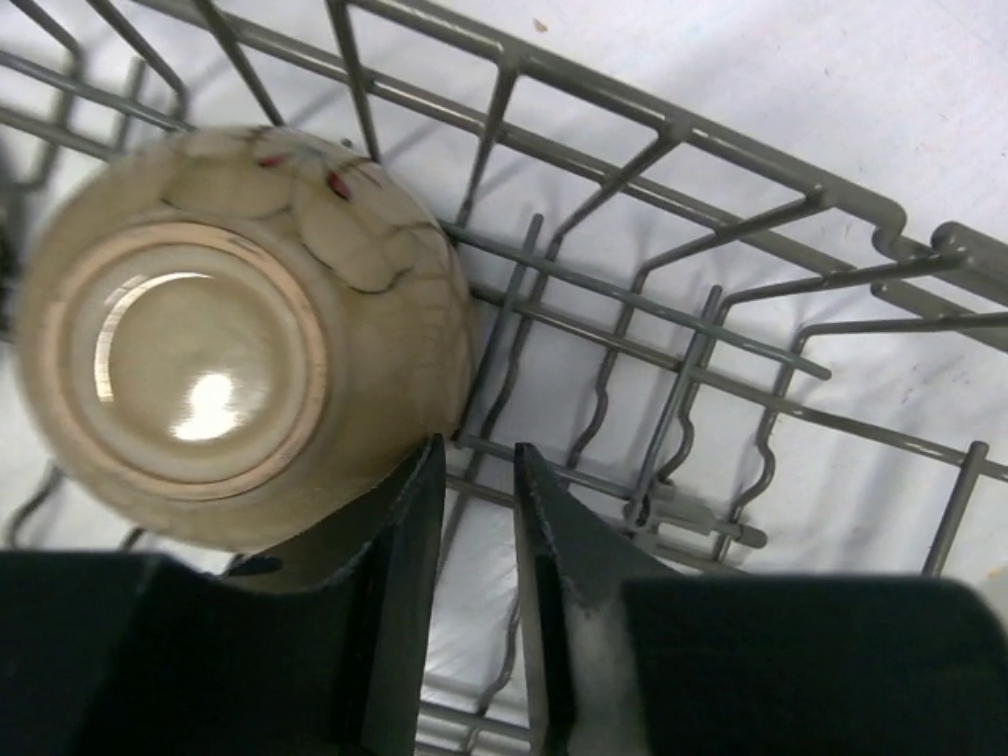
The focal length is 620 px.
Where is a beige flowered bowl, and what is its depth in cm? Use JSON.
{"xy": [246, 318], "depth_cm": 11.4}
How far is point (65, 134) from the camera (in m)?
0.17
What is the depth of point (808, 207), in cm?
10.9
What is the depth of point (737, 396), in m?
0.20
